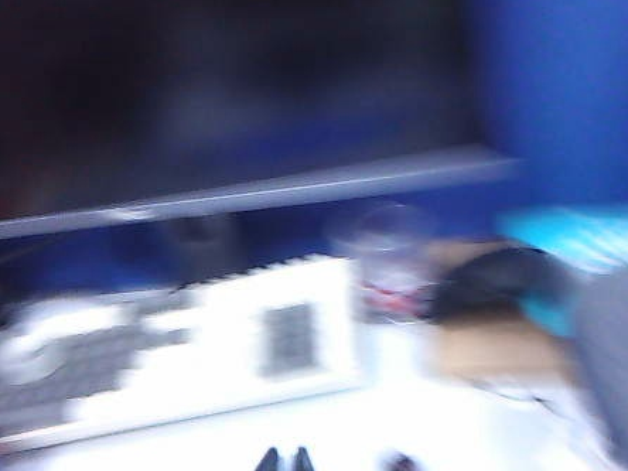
* **the spot at pixel <79, 16> depth estimate:** 47.3 cm.
* **measured depth of the spot at pixel <620, 72>:** 54.1 cm.
* **range to the spot at pixel <183, 19>:** 46.1 cm.
* **depth at the spot at pixel <311, 248>:** 70.4 cm.
* **the spot at pixel <150, 454> vs the spot at pixel <2, 347> closest:** The spot at pixel <150, 454>.
* **the spot at pixel <36, 140> depth (from camera):** 53.5 cm.
* **the spot at pixel <311, 248> to the spot at pixel <2, 347> straight line:** 32.5 cm.
